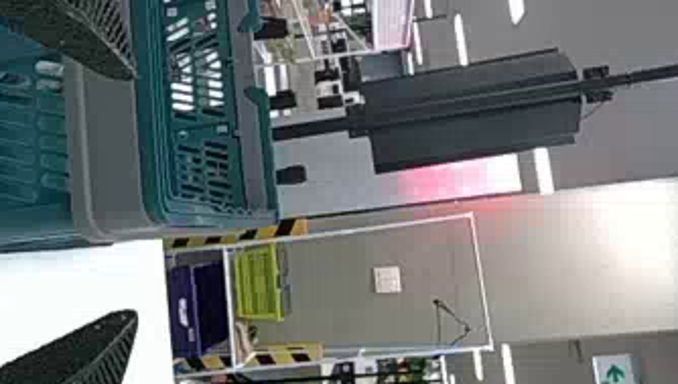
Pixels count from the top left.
Relative to the camera, the crate at <106, 155> sits at a depth of 0.8 ft.
The depth of the point at <114, 303> is 1.8 ft.
The crate at <106, 155> lies at a distance from the point at <514, 198> of about 7.0 ft.
